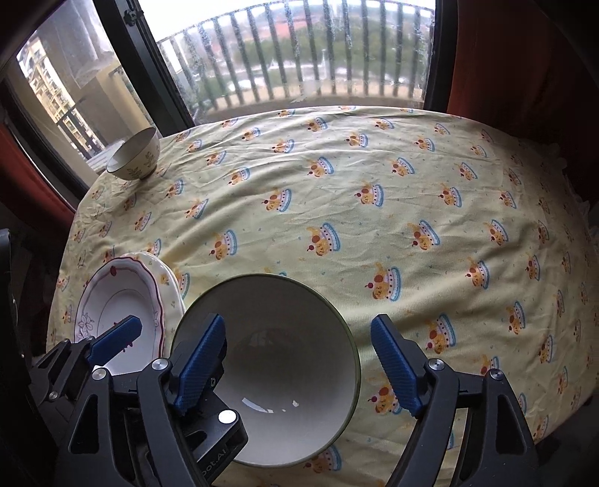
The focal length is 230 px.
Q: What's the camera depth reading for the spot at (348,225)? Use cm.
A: The camera is 25.8 cm from the spot at (348,225).
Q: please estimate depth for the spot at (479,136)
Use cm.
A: I'd say 30.6 cm.
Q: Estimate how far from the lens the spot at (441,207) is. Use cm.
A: Maybe 25.2 cm.
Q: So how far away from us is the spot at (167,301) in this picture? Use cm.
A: The depth is 20.0 cm.
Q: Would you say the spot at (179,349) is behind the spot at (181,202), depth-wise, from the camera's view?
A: No
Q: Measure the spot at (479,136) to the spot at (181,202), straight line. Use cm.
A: My estimate is 56.6 cm.
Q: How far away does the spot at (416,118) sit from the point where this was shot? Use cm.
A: Its depth is about 34.1 cm.
